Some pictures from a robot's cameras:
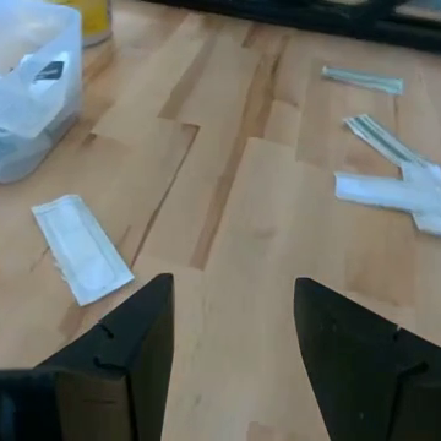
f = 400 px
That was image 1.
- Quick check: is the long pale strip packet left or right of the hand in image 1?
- Left
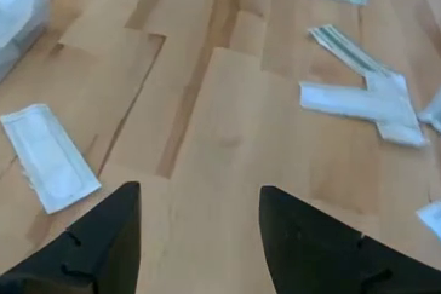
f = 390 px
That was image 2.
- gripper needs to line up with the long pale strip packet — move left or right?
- Left
